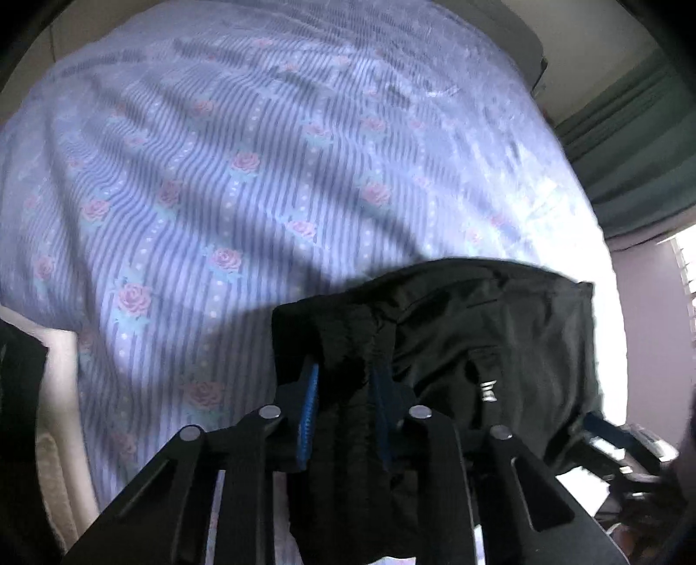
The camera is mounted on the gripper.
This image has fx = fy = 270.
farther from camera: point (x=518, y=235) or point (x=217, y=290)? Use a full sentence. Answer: Of the pair point (x=518, y=235) and point (x=217, y=290), the one farther out is point (x=518, y=235).
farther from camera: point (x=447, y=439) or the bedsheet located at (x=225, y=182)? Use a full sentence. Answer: Of the pair point (x=447, y=439) and the bedsheet located at (x=225, y=182), the one farther out is the bedsheet located at (x=225, y=182).
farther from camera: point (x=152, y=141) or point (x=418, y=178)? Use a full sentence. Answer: Of the pair point (x=152, y=141) and point (x=418, y=178), the one farther out is point (x=418, y=178).
